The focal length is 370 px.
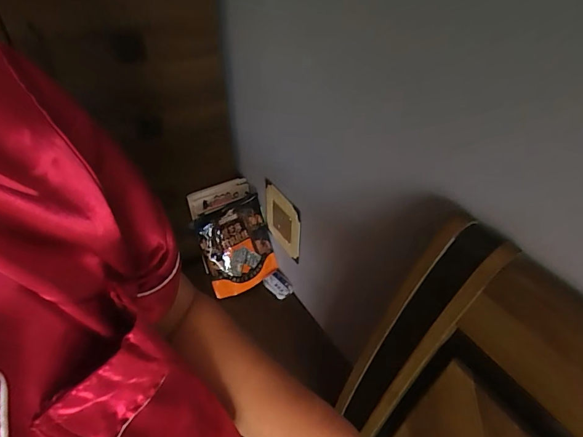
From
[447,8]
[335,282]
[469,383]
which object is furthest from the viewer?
[335,282]

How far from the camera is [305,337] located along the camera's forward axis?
1.027 meters

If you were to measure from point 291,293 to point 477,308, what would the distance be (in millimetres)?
748

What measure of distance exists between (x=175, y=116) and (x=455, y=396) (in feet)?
2.964

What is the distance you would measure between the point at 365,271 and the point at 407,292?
0.343 metres

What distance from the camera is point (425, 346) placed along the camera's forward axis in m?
0.464

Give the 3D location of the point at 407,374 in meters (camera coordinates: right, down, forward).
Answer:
(0.154, 0.206, 0.494)

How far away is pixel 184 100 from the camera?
991mm

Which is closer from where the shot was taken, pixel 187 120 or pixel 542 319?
pixel 542 319

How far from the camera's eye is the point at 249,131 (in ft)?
3.369

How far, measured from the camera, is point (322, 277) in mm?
973

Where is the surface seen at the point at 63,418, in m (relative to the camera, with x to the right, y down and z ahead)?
(-0.090, 0.079, 0.144)

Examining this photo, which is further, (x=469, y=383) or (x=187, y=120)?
(x=187, y=120)

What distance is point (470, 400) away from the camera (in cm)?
43.3

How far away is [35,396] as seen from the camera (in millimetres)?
138

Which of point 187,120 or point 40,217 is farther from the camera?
point 187,120

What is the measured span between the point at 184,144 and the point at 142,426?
955 mm

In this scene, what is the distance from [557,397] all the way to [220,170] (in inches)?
37.46

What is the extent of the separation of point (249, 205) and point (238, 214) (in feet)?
0.140

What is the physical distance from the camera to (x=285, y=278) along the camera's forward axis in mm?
1129

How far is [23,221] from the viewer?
14.1cm

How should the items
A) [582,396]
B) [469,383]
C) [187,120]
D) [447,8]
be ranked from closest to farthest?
[447,8] → [582,396] → [469,383] → [187,120]

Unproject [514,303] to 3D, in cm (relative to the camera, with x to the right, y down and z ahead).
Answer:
(23.4, 9.0, 39.6)
